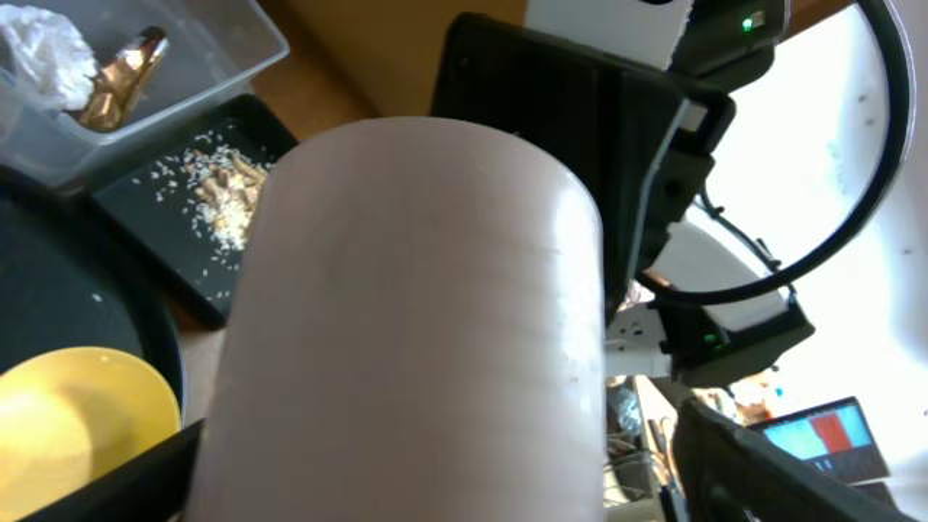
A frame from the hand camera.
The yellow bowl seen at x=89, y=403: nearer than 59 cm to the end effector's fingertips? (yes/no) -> Yes
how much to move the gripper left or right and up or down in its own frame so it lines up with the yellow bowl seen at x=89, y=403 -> 28.5 cm to the left, then 18.0 cm down
